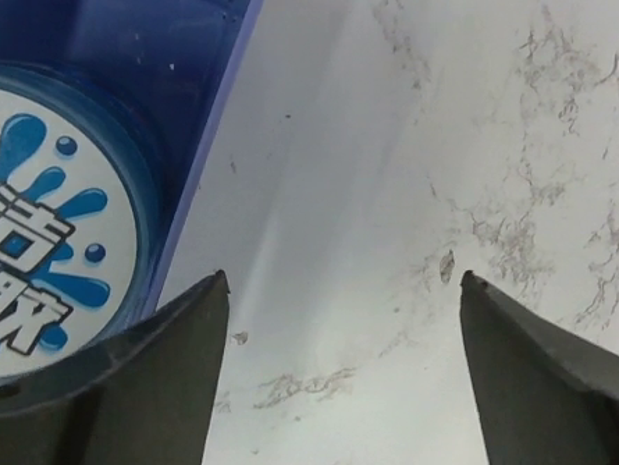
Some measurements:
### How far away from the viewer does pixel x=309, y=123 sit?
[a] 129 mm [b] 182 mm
[b]

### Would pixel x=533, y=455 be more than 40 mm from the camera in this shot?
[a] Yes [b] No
[a]

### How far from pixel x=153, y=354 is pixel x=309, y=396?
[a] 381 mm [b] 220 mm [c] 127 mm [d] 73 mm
[c]

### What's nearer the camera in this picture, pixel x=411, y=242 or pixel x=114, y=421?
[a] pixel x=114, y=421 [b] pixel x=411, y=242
[a]

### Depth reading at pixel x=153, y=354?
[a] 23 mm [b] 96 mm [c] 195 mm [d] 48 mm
[b]

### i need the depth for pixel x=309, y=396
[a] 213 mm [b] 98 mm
[a]

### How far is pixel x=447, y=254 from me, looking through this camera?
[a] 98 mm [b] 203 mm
[b]

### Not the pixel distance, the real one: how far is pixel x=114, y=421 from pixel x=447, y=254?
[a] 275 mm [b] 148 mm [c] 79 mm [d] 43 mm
[b]

